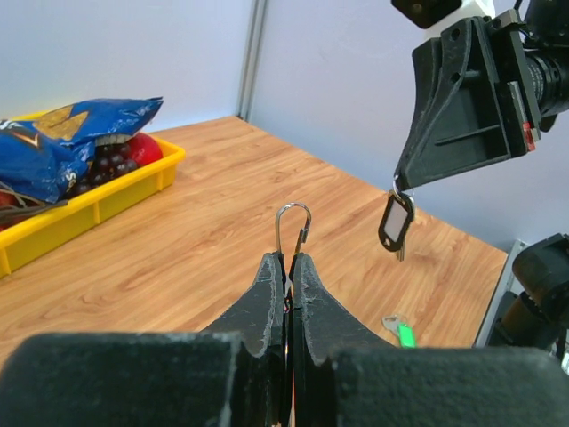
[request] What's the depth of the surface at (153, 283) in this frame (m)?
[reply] 0.466 metres
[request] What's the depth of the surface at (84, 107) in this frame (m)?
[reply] 0.560 metres
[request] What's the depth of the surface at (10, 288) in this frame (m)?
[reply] 0.416 metres
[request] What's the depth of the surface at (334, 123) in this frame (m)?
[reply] 0.903 metres
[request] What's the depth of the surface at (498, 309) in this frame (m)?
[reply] 0.559 metres
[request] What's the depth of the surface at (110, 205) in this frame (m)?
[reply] 0.534 metres
